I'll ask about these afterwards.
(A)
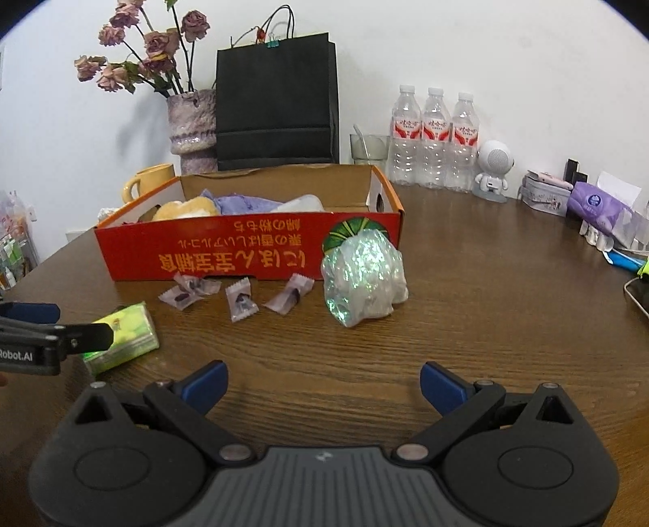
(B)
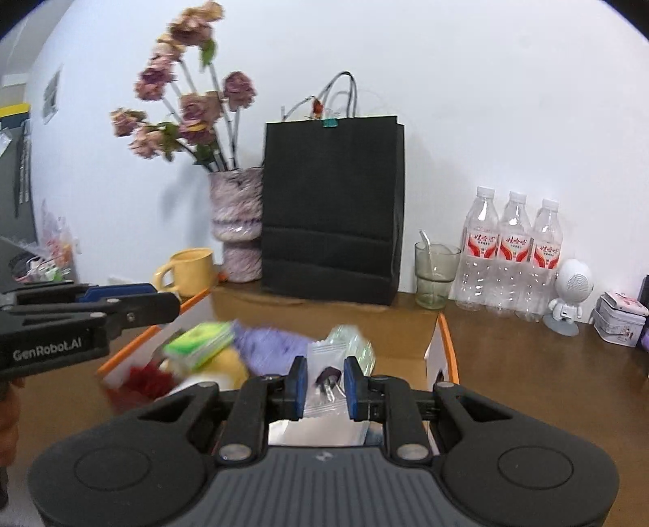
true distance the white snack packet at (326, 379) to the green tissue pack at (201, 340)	19.4 centimetres.
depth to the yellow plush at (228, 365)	29.4 centimetres.
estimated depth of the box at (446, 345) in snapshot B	29.7 centimetres.
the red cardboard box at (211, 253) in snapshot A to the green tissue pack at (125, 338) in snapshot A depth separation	8.2 centimetres.
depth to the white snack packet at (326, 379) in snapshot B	13.7 centimetres.
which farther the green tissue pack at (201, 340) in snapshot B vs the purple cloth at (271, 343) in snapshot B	The purple cloth.
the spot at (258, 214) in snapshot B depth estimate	59.1 centimetres.
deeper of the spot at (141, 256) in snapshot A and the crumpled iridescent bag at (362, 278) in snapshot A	The spot at (141, 256) in snapshot A.
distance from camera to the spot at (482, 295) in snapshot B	51.7 centimetres.
